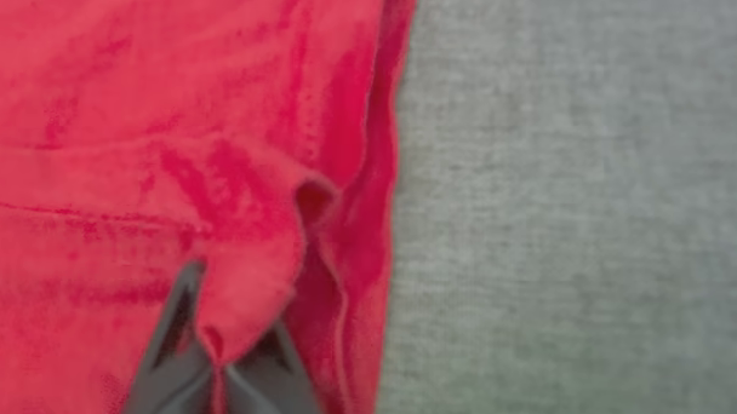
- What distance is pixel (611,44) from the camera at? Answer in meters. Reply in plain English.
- The estimated depth of pixel (611,44) from the camera is 0.117 m.
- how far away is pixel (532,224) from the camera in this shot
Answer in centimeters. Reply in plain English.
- Pixel (532,224) has a depth from the camera of 10.3 cm.
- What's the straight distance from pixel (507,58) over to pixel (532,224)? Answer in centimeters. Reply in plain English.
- The straight-line distance between pixel (507,58) and pixel (532,224) is 3.2 cm.
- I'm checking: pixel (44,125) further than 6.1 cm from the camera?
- yes
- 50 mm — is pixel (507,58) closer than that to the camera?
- no
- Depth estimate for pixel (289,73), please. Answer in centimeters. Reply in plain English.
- From where the picture was taken, pixel (289,73) is about 11.0 cm away.
